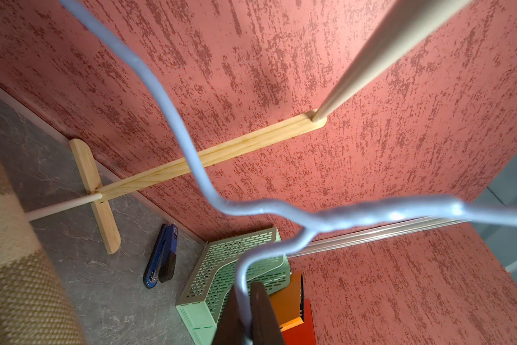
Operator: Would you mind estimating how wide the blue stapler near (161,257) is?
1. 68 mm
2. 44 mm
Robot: 1. 68 mm
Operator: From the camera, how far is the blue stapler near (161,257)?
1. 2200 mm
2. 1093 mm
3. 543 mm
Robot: 3. 543 mm
